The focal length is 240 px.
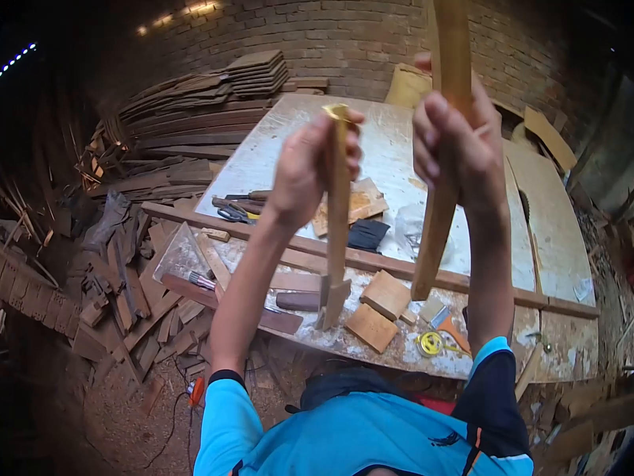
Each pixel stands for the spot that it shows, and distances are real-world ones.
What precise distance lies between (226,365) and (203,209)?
26.82 inches

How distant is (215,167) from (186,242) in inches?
54.48

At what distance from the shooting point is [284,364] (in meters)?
1.22

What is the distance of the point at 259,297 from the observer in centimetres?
26.6

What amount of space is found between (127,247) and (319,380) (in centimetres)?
181.1

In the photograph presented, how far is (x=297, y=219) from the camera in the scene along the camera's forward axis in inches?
9.21

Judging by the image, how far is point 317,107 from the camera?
1155 mm

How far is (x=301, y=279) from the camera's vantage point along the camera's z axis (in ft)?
2.19

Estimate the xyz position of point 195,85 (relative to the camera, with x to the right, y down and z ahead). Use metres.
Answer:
(-1.224, -1.562, 1.892)

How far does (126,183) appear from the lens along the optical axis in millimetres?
2249

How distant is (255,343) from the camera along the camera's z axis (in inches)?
48.69

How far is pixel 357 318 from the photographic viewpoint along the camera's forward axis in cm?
55.8

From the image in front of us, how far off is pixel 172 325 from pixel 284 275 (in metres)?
1.09

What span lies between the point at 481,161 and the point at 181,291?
2.534 feet

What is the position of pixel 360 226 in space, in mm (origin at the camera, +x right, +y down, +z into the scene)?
(120, -31, 661)

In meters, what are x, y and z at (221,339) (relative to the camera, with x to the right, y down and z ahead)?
(-0.114, 0.122, 0.259)

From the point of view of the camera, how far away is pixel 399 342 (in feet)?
1.78
